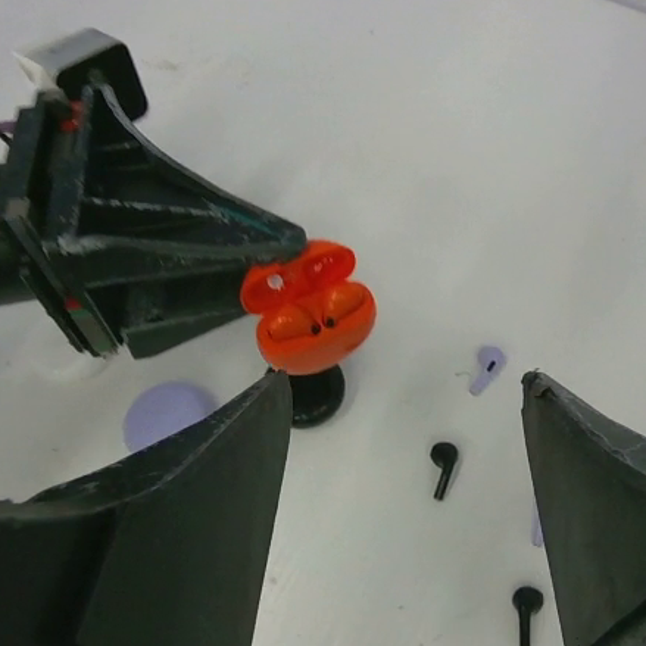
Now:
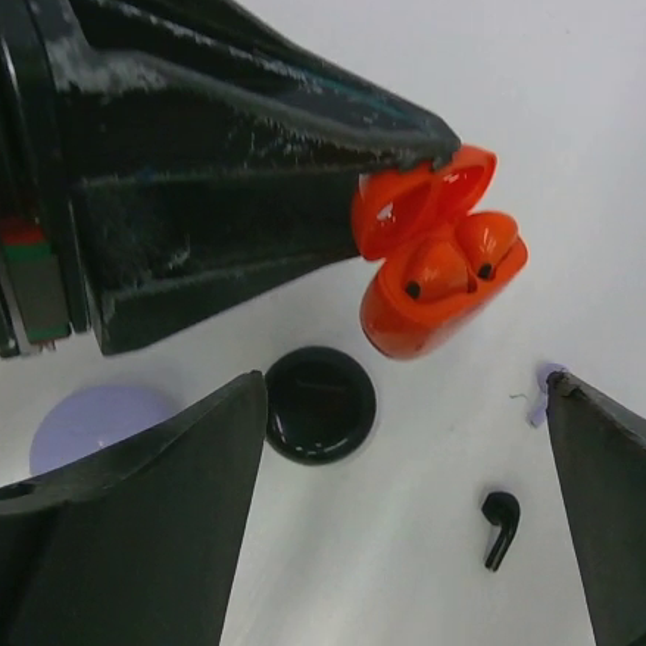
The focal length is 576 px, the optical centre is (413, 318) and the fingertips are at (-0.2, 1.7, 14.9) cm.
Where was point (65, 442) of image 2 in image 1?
[147, 418]
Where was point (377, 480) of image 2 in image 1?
[348, 438]
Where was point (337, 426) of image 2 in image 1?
[311, 396]
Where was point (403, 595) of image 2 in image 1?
[370, 518]
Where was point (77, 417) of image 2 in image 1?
[151, 403]
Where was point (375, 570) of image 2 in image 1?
[348, 501]
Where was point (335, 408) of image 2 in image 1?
[308, 386]
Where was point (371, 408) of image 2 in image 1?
[340, 384]
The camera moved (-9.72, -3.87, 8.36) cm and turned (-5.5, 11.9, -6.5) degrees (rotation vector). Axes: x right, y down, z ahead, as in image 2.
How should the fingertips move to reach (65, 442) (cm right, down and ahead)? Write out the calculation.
In image 1: (147, 418)
Lens distortion: small
With the camera's turn undone = (147, 418) rotated by (5.5, -11.9, 6.5) degrees = (-20, 330)
Parallax in y = 330 - 442 = -112 px
Pixels from centre = 330 - 318 = 12 px
Depth = (focal length * move down - pixels from centre * move ahead) / parallax = (576 * (-3.87) - 12 * 8.36) / (-112) = (-2229.12 - 100.32) / (-112) = -2329.44 / (-112) = 20.8 cm
Right of the camera = (x - centre x) * depth / focal length = (65 - 413) * 20.8 / 576 = -12.6 cm
Down from the camera = (y - centre y) * depth / focal length = (442 - 318) * 20.8 / 576 = 4.5 cm
From the fingertips = (right, down, depth) - fingertips = (-12.6, 4.5, 20.8) - (-0.2, 1.7, 14.9) = (-12.4, 2.8, 5.9) cm
Between the fingers? no
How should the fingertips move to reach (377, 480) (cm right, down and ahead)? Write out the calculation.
In image 1: (348, 438)
Lens distortion: small
With the camera's turn undone = (348, 438) rotated by (5.5, -11.9, 6.5) degrees = (213, 370)
Parallax in x = 213 - 377 = -164 px
Pixels from centre = 213 - 413 = -200 px
Depth = (focal length * move right - pixels from centre * move ahead) / parallax = (576 * (-9.72) - (-200) * 8.36) / (-164) = (-5598.72 - (-1672)) / (-164) = -3926.72 / (-164) = 23.9 cm
Right of the camera = (x - centre x) * depth / focal length = (377 - 413) * 23.9 / 576 = -1.5 cm
Down from the camera = (y - centre y) * depth / focal length = (480 - 318) * 23.9 / 576 = 6.7 cm
From the fingertips = (right, down, depth) - fingertips = (-1.5, 6.7, 23.9) - (-0.2, 1.7, 14.9) = (-1.3, 5.0, 9.0) cm
Between the fingers? no
